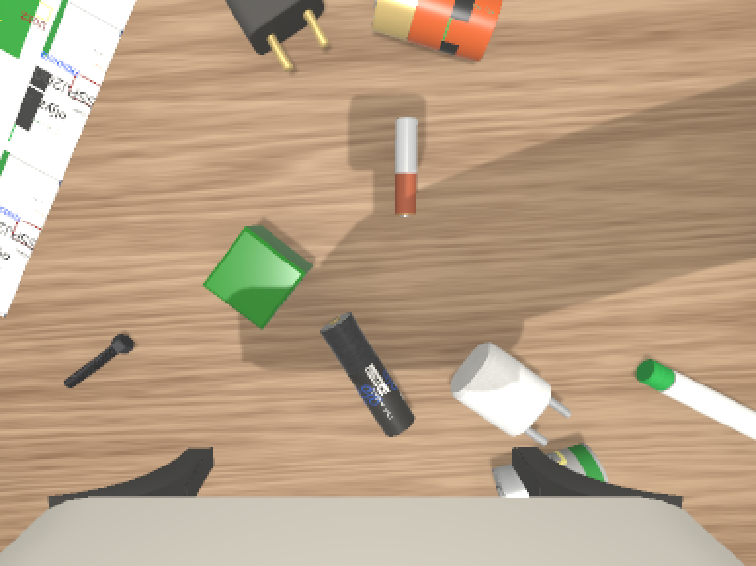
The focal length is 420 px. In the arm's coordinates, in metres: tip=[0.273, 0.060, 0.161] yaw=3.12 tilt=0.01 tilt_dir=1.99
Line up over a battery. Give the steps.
Battery: at (368, 375)
Where the gripper would land: (360, 369)
Gap right in the image ≈ 0.003 m
Gap up in the image ≈ -0.003 m
Image right, in the arm's axes = (cos(yaw), sin(yaw)) = (cos(3.12), sin(3.12)) = (-1.000, 0.022)
Image up, in the arm's axes = (-sin(yaw), cos(yaw)) = (-0.022, -1.000)
Move = gap right × image right + gap up × image up = 0.003 × (-1.000, 0.022) + (-0.003) × (-0.022, -1.000) = (-0.003, 0.003) m
New position = tip + move = (0.273, 0.060) + (-0.003, 0.003) = (0.270, 0.063) m
Distance to move = √((-0.003)² + 0.003²) = 0.004 m
Lined up already (within 0.02 m)? 0.004 < 0.02, so yes
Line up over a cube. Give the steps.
Cube: at (256, 274)
Where the gripper would land: (360, 369)
Gap right in the image ≈ -0.045 m
Gap up in the image ≈ 0.049 m
Image right, in the arm's axes = (cos(yaw), sin(yaw)) = (cos(3.12), sin(3.12)) = (-1.000, 0.022)
Image up, in the arm's axes = (-sin(yaw), cos(yaw)) = (-0.022, -1.000)
Move = gap right × image right + gap up × image up = -0.045 × (-1.000, 0.022) + 0.049 × (-0.022, -1.000) = (0.044, -0.050) m
New position = tip + move = (0.273, 0.060) + (0.044, -0.050) = (0.317, 0.010) m
Distance to move = √(0.044² + (-0.050)²) = 0.067 m
Lined up already (within 0.02 m)? 0.067 ≥ 0.02, so no
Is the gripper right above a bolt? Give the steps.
Bolt: at (98, 362)
Where the gripper would land: (360, 369)
Gap right in the image ≈ -0.136 m
Gap up in the image ≈ 0.000 m
Image right, in the arm's axes = (cos(yaw), sin(yaw)) = (cos(3.12), sin(3.12)) = (-1.000, 0.022)
Image up, in the arm's axes = (-sin(yaw), cos(yaw)) = (-0.022, -1.000)
Move = gap right × image right + gap up × image up = -0.136 × (-1.000, 0.022) + 0.000 × (-0.022, -1.000) = (0.136, -0.003) m
New position = tip + move = (0.273, 0.060) + (0.136, -0.003) = (0.409, 0.057) m
Distance to move = √(0.136² + (-0.003)²) = 0.136 m
Lined up (within 0.02 m)? 0.136 ≥ 0.02, so no
